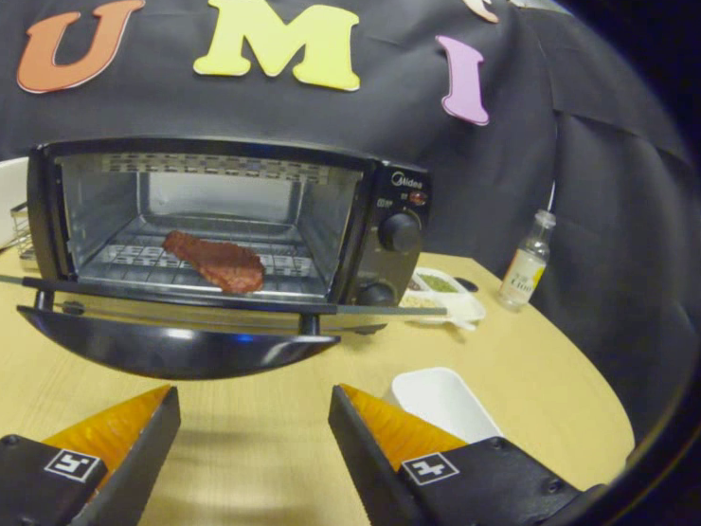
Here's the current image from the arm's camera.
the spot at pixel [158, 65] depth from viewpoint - 16 in.
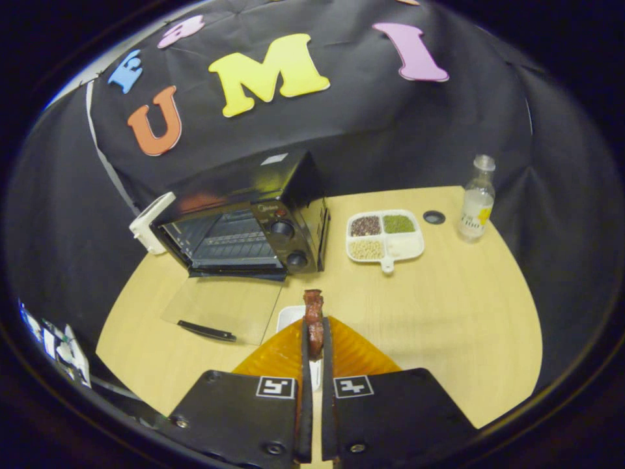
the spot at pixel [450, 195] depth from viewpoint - 19 in.
